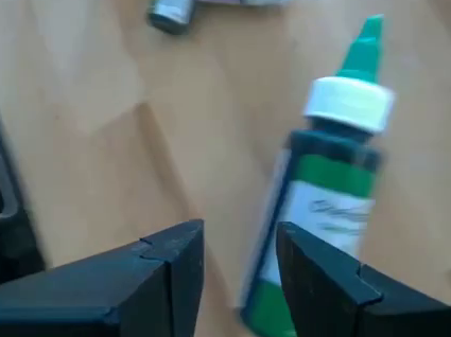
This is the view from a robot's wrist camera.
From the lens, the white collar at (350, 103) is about 11.2 centimetres away.
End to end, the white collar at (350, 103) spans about 2.7 centimetres.
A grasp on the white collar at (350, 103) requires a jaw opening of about 1.4 centimetres.
